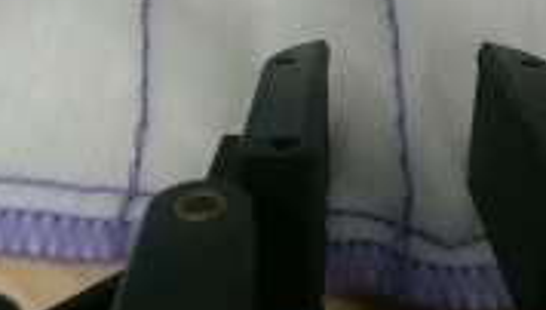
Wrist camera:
Q1. Distance of point (62, 108) from the lens? I need it in inches. Answer in JSON.
A1. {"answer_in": 4.7}

Q2. Point (498, 219) and point (225, 47): which is further from the camera? Answer in JSON.
A2. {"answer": "point (225, 47)"}

Q3. In this photo, does point (173, 234) lie less than 2 in from the point the shot was taken from? Answer in JSON.
A3. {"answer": false}

Q4. How far are point (29, 65) and point (62, 108) from each other? I need it in inches. Answer in JSON.
A4. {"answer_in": 0.4}

